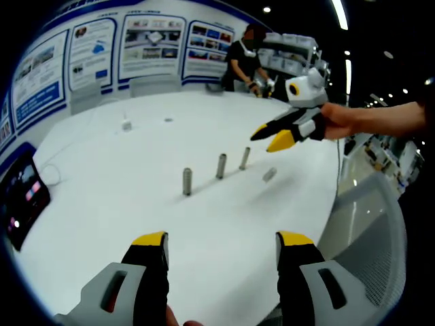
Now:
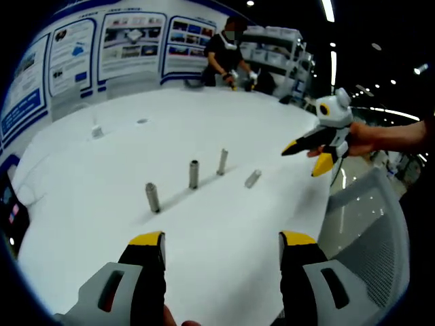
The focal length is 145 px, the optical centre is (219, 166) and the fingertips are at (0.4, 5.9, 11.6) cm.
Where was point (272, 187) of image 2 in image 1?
[285, 183]
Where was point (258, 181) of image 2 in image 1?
[274, 177]
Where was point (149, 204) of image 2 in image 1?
[183, 186]
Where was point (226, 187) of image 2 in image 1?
[247, 181]
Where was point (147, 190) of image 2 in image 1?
[184, 173]
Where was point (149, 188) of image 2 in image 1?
[186, 172]
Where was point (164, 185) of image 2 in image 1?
[194, 174]
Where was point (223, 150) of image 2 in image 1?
[247, 147]
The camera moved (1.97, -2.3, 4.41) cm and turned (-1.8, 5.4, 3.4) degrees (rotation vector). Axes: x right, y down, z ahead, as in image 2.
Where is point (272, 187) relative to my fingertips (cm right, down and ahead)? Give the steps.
In image 1: (285, 183)
Lens distortion: small
With the camera's turn undone = (285, 183) rotated by (1.8, -5.4, -3.4) degrees = (270, 174)
Shift in y = 174 − 187 = -13 px
Pixels from centre = 174 − 166 = 8 px
Depth = (focal length × move down − pixels from centre × move ahead) ÷ shift = (145 × (-2.3) − 8 × 4.41) ÷ (-13) = (-333.5 − 35.28) ÷ (-13) = -368.78 ÷ (-13) = 28.4 cm
Right of the camera ≈ 10.8 cm
Down from the camera ≈ 4.4 cm
From the fingertips = (right, down, depth) − fingertips = (10.8, 4.4, 28.4) − (0.4, 5.9, 11.6) = (10.4, -1.5, 16.8) cm
Between the fingers? no
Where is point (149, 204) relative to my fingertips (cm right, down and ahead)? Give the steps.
In image 1: (183, 186)
Lens distortion: too large to triangulate
Depth ≈ 18.8 cm
Right of the camera ≈ -10.2 cm
Down from the camera ≈ 5.5 cm
From the fingertips = (right, down, depth) − fingertips = (-10.2, 5.5, 18.8) − (0.4, 5.9, 11.6) = (-10.6, -0.4, 7.2) cm
Between the fingers? no
